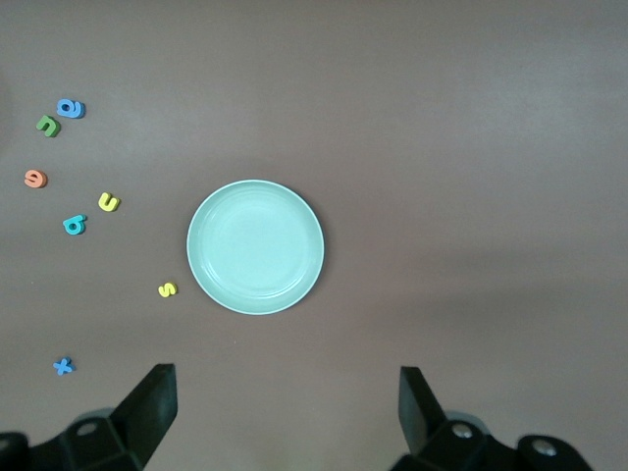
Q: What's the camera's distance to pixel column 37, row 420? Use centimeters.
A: About 62.5 centimeters.
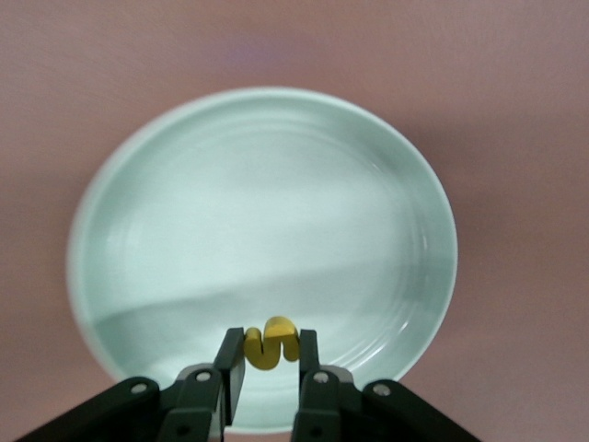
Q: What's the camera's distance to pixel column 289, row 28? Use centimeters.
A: About 17.2 centimeters.
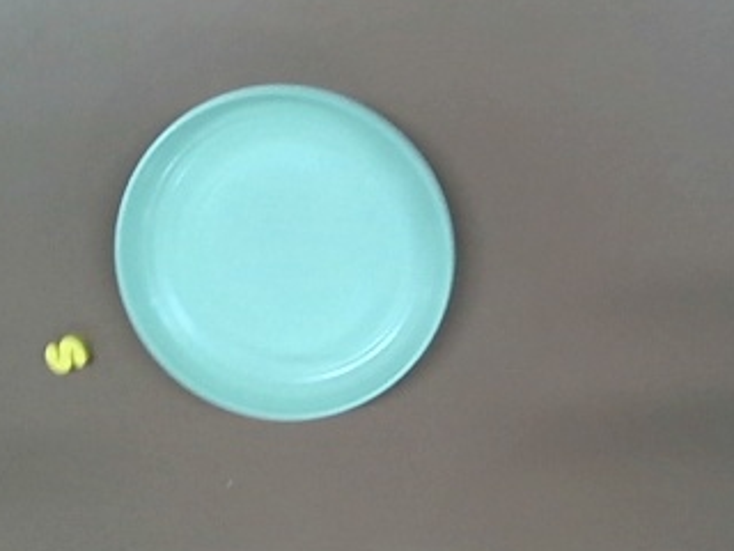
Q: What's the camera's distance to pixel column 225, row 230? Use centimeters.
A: About 54.3 centimeters.
